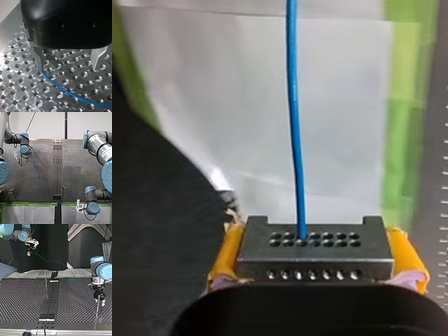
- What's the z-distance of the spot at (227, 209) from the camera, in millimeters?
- 728 millimeters
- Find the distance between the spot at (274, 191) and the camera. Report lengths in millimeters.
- 649 millimeters
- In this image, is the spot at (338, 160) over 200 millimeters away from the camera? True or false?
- True
